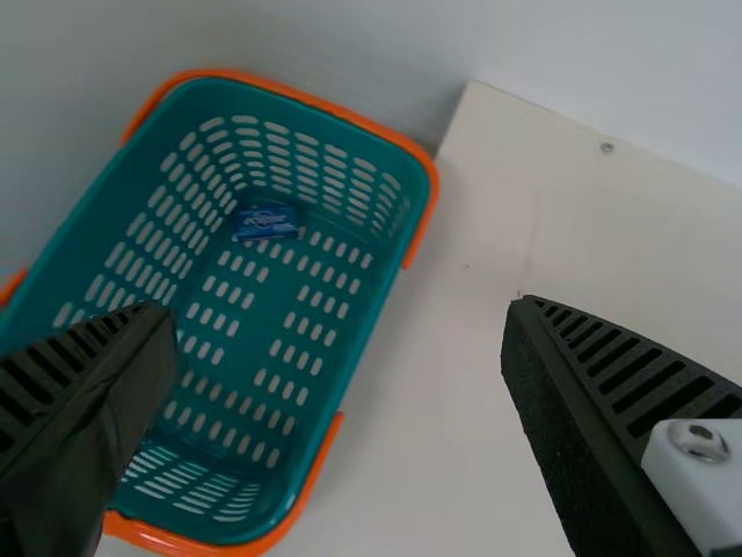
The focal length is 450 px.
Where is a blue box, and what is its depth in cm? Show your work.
Pixel: (266, 221)
Opposite edges: (232, 221), (298, 221)
Span in the image = 298 - 232 = 66 px
Physical span: about 8.3 cm
Depth = focal length * physical span / span in the image = 450 * 8.3 / 66 = 56.6 cm
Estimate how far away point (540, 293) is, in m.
0.443
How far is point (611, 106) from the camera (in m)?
0.466
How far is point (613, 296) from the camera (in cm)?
44.7
